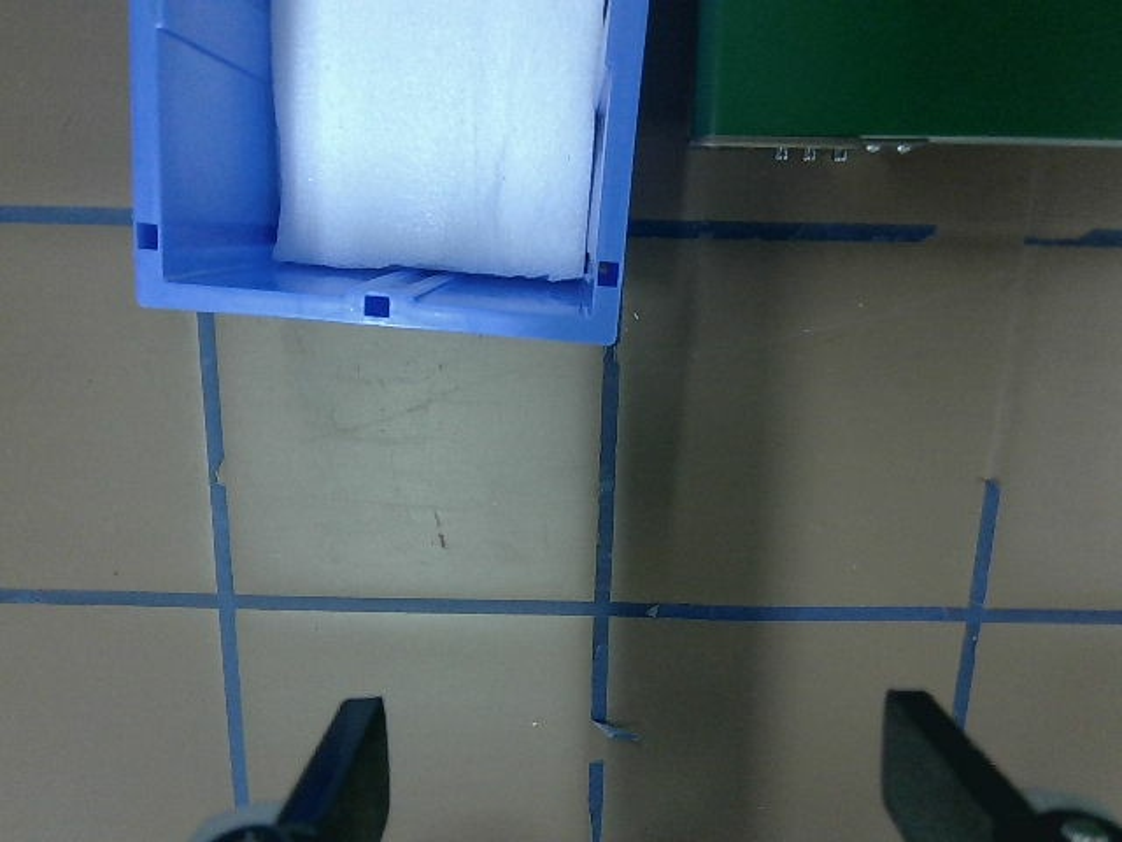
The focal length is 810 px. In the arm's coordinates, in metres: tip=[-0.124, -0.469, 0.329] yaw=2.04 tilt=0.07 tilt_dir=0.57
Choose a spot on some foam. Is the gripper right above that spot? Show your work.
Foam: at (439, 118)
Where the gripper would land: (585, 415)
Offset right in the picture ≈ -0.073 m
Offset up in the picture ≈ 0.165 m
Picture right, in the arm's axes = (cos(yaw), sin(yaw)) = (cos(2.04), sin(2.04)) = (-0.452, 0.892)
Picture up, in the arm's axes = (-sin(yaw), cos(yaw)) = (-0.892, -0.452)
Move = offset right · picture right + offset up · picture up = -0.073 · (-0.452, 0.892) + 0.165 · (-0.892, -0.452) = (-0.114, -0.140) m
Goal = tip + move = (-0.124, -0.469) + (-0.114, -0.140) = (-0.238, -0.609) m
Length of the move = √((-0.114)² + (-0.140)²) = 0.181 m
Lined up (within 0.02 m)? 0.181 ≥ 0.02, so no
